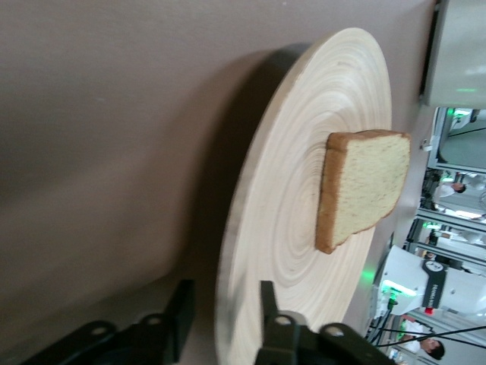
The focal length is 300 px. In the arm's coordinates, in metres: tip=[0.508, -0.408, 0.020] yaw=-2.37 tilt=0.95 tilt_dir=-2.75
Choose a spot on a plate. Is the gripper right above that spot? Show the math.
Plate: at (273, 228)
Spot straight below the gripper: (226, 297)
Offset right in the image ≈ 0.055 m
Offset up in the image ≈ 0.016 m
Image right, in the arm's axes = (cos(yaw), sin(yaw)) = (cos(-2.37), sin(-2.37)) = (-0.717, -0.697)
Image up, in the arm's axes = (-sin(yaw), cos(yaw)) = (0.697, -0.717)
Move = offset right × image right + offset up × image up = 0.055 × (-0.717, -0.697) + 0.016 × (0.697, -0.717) = (-0.028, -0.050) m
Goal = tip + move = (0.508, -0.408) + (-0.028, -0.050) = (0.480, -0.458) m
Distance to move = √((-0.028)² + (-0.050)²) = 0.057 m
Lined up (within 0.02 m)? 0.057 ≥ 0.02, so no
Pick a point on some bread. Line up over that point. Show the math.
Bread: at (363, 186)
Spot straight below the gripper: (226, 297)
Offset right in the image ≈ 0.172 m
Offset up in the image ≈ 0.012 m
Image right, in the arm's axes = (cos(yaw), sin(yaw)) = (cos(-2.37), sin(-2.37)) = (-0.717, -0.697)
Image up, in the arm's axes = (-sin(yaw), cos(yaw)) = (0.697, -0.717)
Move = offset right × image right + offset up × image up = 0.172 × (-0.717, -0.697) + 0.012 × (0.697, -0.717) = (-0.115, -0.128) m
Goal = tip + move = (0.508, -0.408) + (-0.115, -0.128) = (0.393, -0.536) m
Distance to move = √((-0.115)² + (-0.128)²) = 0.172 m
Already lined up (within 0.02 m)? 0.172 ≥ 0.02, so no
